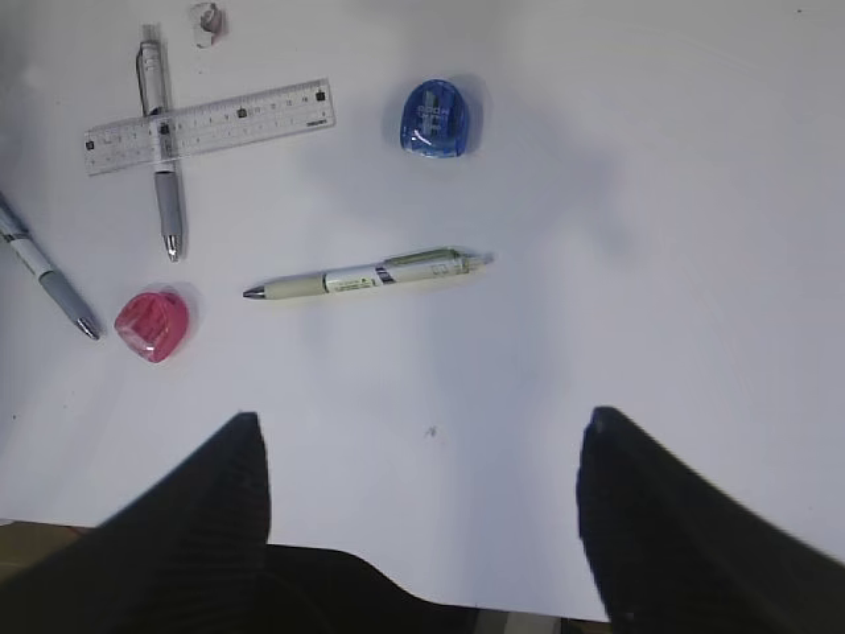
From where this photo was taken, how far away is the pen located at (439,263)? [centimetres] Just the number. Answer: 36.2
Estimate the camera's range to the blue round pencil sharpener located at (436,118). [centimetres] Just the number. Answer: 35.4
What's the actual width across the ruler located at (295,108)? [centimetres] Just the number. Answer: 2.8
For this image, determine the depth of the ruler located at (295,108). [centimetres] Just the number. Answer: 39.2
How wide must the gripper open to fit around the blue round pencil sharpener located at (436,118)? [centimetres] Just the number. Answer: 3.6
